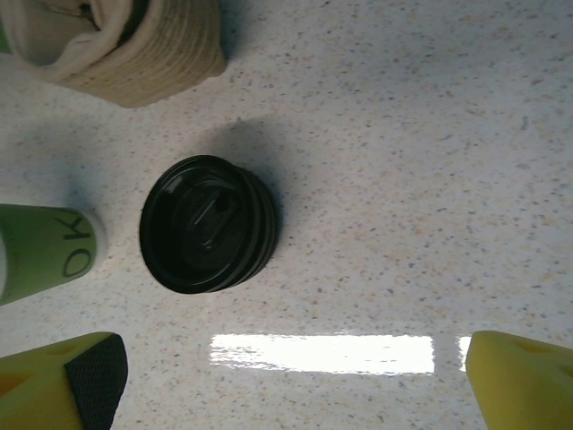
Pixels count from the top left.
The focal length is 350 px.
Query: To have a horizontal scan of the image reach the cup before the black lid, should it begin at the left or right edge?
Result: left
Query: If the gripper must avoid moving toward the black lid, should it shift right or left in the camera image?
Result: right
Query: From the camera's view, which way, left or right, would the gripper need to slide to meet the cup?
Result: left
